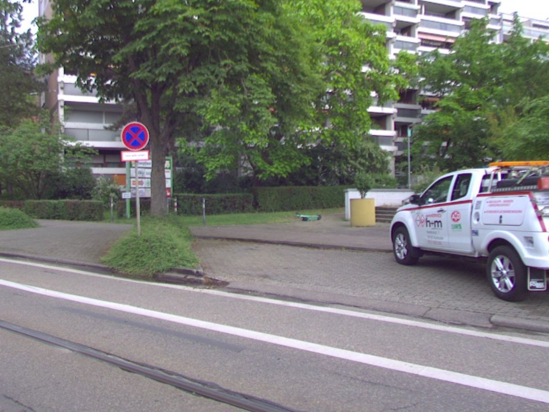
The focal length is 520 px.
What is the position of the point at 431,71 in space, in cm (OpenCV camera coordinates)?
(1075, -909, 3728)

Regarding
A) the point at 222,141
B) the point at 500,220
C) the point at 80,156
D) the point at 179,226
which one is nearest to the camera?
the point at 500,220

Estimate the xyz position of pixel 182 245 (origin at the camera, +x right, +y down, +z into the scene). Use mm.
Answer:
(-1910, 799, 10589)

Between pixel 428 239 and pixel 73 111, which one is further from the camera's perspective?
pixel 73 111

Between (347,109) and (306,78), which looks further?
(347,109)

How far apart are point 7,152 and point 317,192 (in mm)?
17199

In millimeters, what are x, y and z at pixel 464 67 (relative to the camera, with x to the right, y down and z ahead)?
(13650, -9906, 39602)

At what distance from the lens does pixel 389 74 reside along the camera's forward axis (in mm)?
24856

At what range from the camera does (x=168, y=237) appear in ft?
35.1

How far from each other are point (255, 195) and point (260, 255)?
47.0 feet

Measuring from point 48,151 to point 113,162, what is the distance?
5.78 m

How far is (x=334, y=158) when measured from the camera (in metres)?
28.6

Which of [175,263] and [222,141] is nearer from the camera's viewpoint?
[175,263]

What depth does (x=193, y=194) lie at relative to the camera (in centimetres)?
2802

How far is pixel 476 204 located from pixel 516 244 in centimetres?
101

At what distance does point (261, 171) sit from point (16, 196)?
57.5ft

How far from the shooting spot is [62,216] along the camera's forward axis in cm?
2421

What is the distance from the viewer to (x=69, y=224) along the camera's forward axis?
2291cm

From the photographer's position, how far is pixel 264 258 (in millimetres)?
11943

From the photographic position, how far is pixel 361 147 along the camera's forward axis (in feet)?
96.1

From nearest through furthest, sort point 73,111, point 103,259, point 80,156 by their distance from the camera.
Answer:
point 103,259 < point 80,156 < point 73,111

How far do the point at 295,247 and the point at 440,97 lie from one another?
30049 mm

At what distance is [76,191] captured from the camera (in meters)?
30.7
